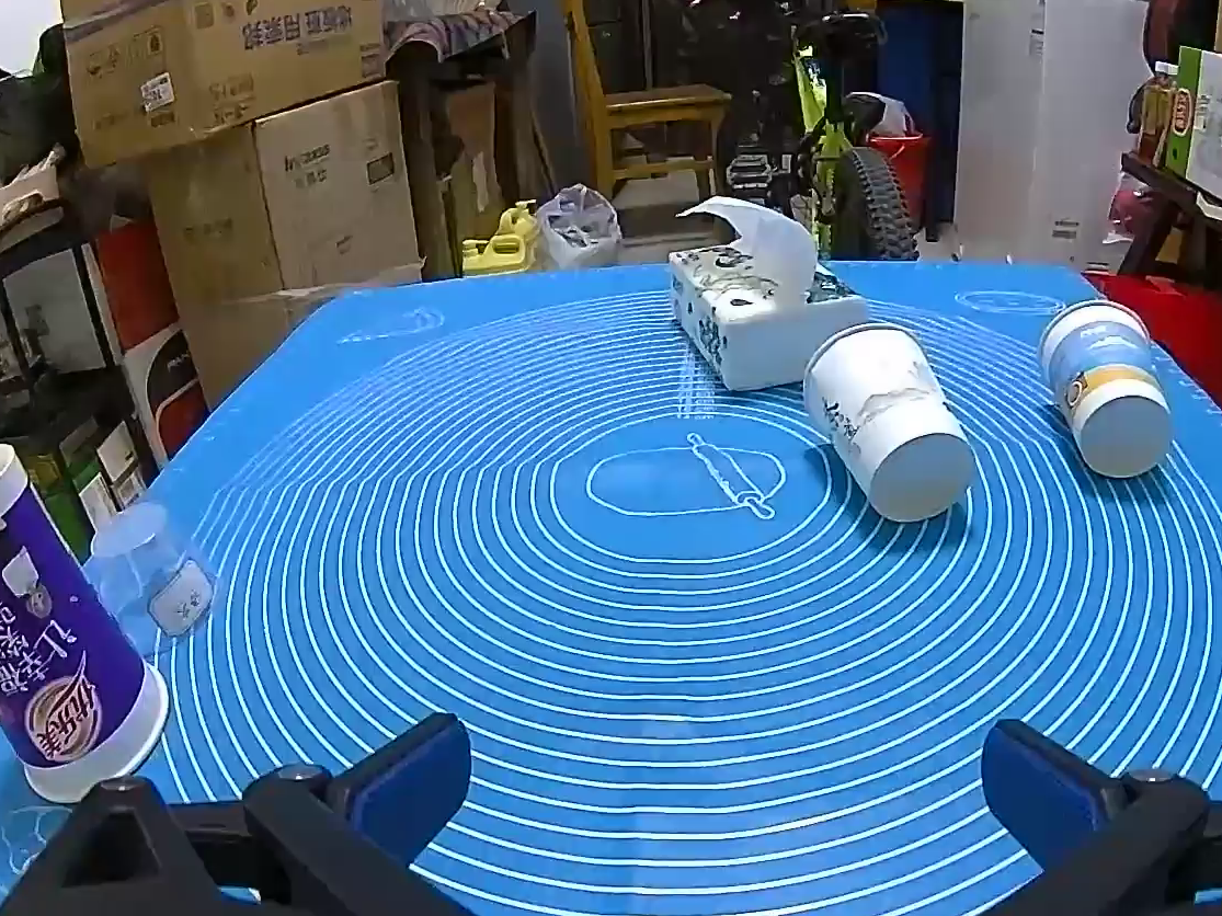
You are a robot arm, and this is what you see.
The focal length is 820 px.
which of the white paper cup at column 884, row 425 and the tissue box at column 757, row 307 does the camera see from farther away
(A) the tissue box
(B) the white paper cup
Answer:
A
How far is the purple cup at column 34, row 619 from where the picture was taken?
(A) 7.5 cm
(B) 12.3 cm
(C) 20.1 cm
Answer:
C
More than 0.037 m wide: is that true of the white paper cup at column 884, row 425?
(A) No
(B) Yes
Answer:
B
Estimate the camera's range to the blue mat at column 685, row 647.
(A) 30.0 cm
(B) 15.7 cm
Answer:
A
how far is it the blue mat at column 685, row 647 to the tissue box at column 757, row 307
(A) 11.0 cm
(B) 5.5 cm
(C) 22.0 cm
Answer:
C
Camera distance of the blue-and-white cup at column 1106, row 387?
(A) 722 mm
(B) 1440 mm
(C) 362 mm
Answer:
C
